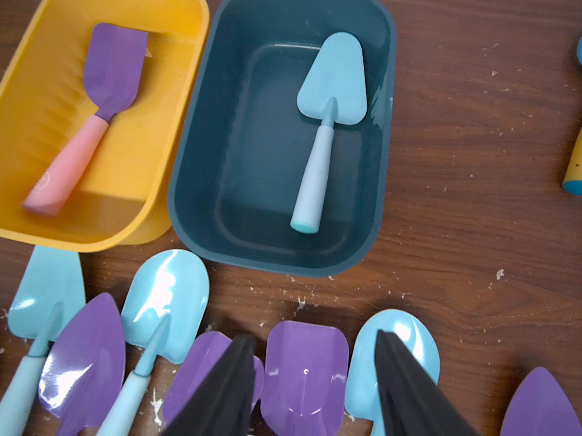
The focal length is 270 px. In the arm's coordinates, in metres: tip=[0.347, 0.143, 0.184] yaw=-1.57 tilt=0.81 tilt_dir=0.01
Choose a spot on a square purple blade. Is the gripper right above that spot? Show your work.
Square purple blade: at (304, 372)
Going straight down, the gripper lands at: (311, 322)
Gap right in the image: about -0.007 m
Gap up in the image: about -0.036 m
Image right, in the arm's axes = (cos(yaw), sin(yaw)) = (cos(-1.57), sin(-1.57)) = (0.001, -1.000)
Image up, in the arm's axes = (-sin(yaw), cos(yaw)) = (1.000, 0.001)
Move = gap right * image right + gap up * image up = -0.007 * (0.001, -1.000) + (-0.036) * (1.000, 0.001) = (-0.036, 0.007) m
New position = tip + move = (0.347, 0.143) + (-0.036, 0.007) = (0.311, 0.150) m
Distance to move = sqrt((-0.036)^2 + 0.007^2) = 0.037 m
Lined up (within 0.02 m)? 0.037 >= 0.02, so no
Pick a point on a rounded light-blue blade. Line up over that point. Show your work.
Rounded light-blue blade: at (419, 344)
Going straight down, the gripper lands at: (311, 322)
Gap right in the image: about 0.090 m
Gap up in the image: about -0.015 m
Image right, in the arm's axes = (cos(yaw), sin(yaw)) = (cos(-1.57), sin(-1.57)) = (0.001, -1.000)
Image up, in the arm's axes = (-sin(yaw), cos(yaw)) = (1.000, 0.001)
Move = gap right * image right + gap up * image up = 0.090 * (0.001, -1.000) + (-0.015) * (1.000, 0.001) = (-0.015, -0.090) m
New position = tip + move = (0.347, 0.143) + (-0.015, -0.090) = (0.332, 0.053) m
Distance to move = sqrt((-0.015)^2 + (-0.090)^2) = 0.091 m
Lined up before moving (within 0.02 m)? 0.091 >= 0.02, so no
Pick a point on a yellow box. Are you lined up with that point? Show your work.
Yellow box: at (13, 101)
Going straight down, the gripper lands at: (311, 322)
Gap right in the image: about -0.275 m
Gap up in the image: about 0.175 m
Image right, in the arm's axes = (cos(yaw), sin(yaw)) = (cos(-1.57), sin(-1.57)) = (0.001, -1.000)
Image up, in the arm's axes = (-sin(yaw), cos(yaw)) = (1.000, 0.001)
Move = gap right * image right + gap up * image up = -0.275 * (0.001, -1.000) + 0.175 * (1.000, 0.001) = (0.175, 0.275) m
New position = tip + move = (0.347, 0.143) + (0.175, 0.275) = (0.522, 0.418) m
Distance to move = sqrt(0.175^2 + 0.275^2) = 0.326 m
Lined up (within 0.02 m)? 0.326 >= 0.02, so no
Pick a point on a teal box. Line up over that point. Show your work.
Teal box: at (233, 81)
Going straight down, the gripper lands at: (311, 322)
Gap right in the image: about -0.083 m
Gap up in the image: about 0.221 m
Image right, in the arm's axes = (cos(yaw), sin(yaw)) = (cos(-1.57), sin(-1.57)) = (0.001, -1.000)
Image up, in the arm's axes = (-sin(yaw), cos(yaw)) = (1.000, 0.001)
Move = gap right * image right + gap up * image up = -0.083 * (0.001, -1.000) + 0.221 * (1.000, 0.001) = (0.221, 0.083) m
New position = tip + move = (0.347, 0.143) + (0.221, 0.083) = (0.568, 0.226) m
Distance to move = sqrt(0.221^2 + 0.083^2) = 0.236 m
Lined up before moving (within 0.02 m)? 0.236 >= 0.02, so no
